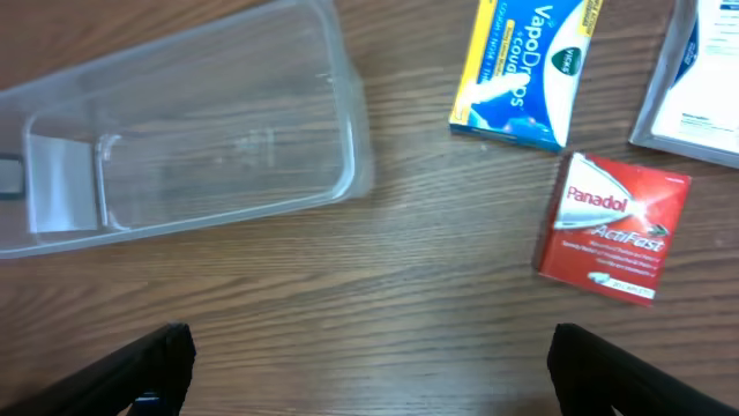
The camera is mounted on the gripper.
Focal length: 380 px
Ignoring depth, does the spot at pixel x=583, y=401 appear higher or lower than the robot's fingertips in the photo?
Lower.

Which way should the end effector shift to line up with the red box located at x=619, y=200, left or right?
Right.

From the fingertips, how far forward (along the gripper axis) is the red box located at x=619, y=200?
Roughly 6.0 in.

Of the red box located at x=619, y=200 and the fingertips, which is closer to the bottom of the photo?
The fingertips.

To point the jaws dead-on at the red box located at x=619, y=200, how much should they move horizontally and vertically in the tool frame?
Right by 6.5 in; down by 1.0 in.

